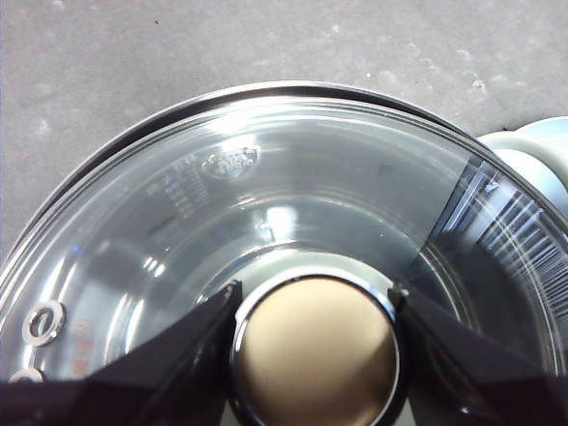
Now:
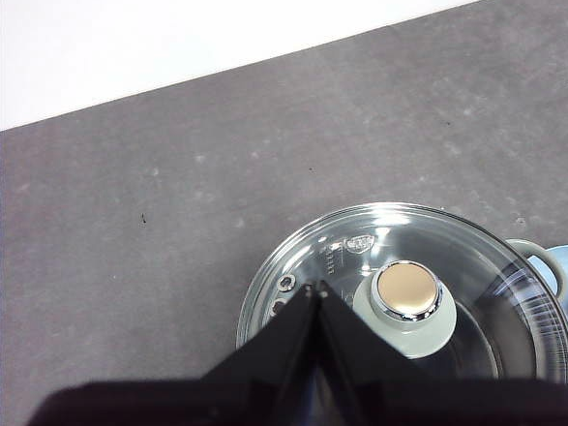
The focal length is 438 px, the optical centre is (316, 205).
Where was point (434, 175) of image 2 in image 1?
[354, 22]
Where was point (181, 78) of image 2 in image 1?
out of view
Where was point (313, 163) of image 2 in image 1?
[161, 11]
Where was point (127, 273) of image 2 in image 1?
out of view
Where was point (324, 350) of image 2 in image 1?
on the gripper
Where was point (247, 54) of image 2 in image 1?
out of view
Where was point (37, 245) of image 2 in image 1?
out of view
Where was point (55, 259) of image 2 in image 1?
out of view
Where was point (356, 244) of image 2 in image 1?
[227, 165]
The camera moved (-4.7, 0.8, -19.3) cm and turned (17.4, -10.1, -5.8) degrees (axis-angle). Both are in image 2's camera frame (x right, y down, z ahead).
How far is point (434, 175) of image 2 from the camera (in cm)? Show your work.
Match in image 1: (354, 22)
Lens distortion: small
With the camera's turn undone = (354, 22) rotated by (-17.4, 10.1, 5.8) degrees = (440, 169)
Disparity in x = 440 − 434 = 6 px, too small to triangulate
Depth ≈ 60.2 cm
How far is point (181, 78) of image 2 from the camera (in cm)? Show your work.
Match in image 1: out of view, so can't triangulate
Depth ≈ 76.9 cm
